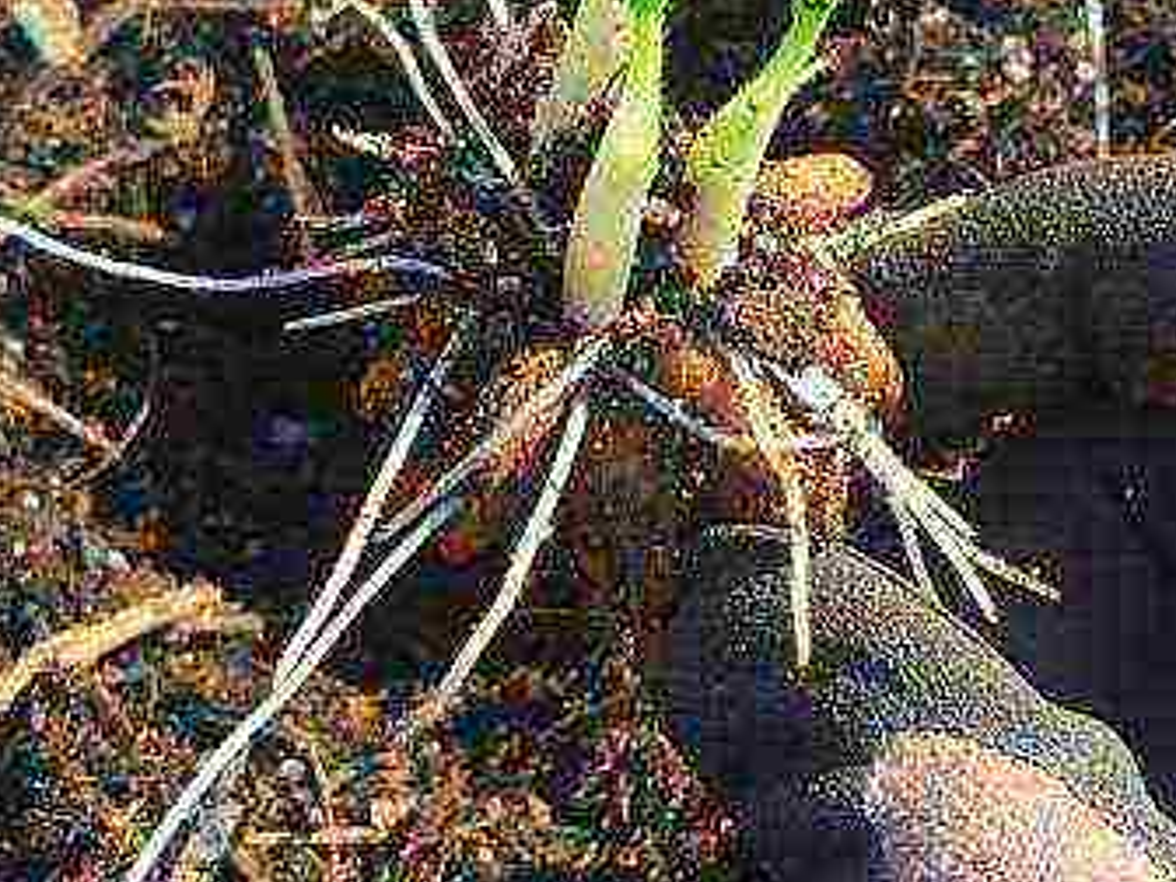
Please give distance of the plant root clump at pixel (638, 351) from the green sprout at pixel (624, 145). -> 2.7 centimetres
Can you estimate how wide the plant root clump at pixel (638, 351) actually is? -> 4.7 centimetres
